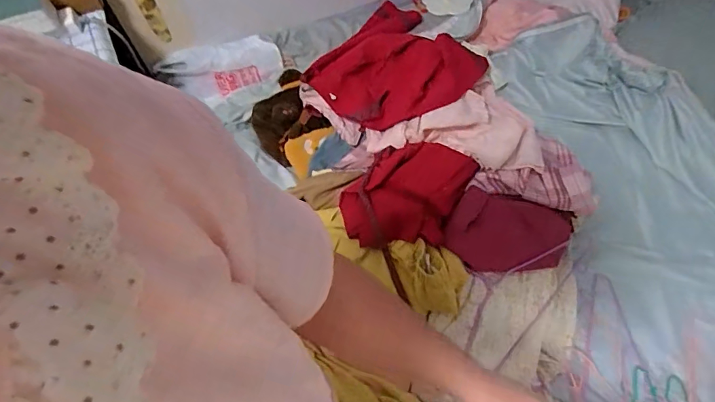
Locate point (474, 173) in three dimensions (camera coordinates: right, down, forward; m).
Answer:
(0.233, -0.054, 0.852)

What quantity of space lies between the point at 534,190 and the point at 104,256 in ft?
2.682

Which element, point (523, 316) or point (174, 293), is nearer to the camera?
point (174, 293)

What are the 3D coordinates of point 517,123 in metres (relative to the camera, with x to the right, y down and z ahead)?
(0.363, -0.175, 0.966)

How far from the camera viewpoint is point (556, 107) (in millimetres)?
1067

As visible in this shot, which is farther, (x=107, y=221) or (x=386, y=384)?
(x=386, y=384)

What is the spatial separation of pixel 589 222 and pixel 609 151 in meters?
0.219

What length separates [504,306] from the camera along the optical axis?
779 mm

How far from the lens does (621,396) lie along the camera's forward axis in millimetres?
745

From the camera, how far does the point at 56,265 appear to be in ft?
0.552

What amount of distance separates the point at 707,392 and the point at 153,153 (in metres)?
0.966

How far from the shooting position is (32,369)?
152 mm

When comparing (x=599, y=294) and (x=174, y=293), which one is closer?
(x=174, y=293)

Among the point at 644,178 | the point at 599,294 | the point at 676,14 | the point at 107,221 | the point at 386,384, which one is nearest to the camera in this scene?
the point at 107,221

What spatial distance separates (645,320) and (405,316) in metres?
0.668

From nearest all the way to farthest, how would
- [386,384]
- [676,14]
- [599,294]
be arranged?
[386,384]
[599,294]
[676,14]

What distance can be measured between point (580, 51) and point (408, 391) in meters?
0.948

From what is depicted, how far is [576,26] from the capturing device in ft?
3.577

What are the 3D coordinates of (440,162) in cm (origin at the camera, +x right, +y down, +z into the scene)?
(16.7, -7.6, 86.7)

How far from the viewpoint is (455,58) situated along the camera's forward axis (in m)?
1.025

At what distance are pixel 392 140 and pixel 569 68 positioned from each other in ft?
1.901

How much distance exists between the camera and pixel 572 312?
0.824 meters

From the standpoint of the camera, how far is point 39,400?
0.498ft
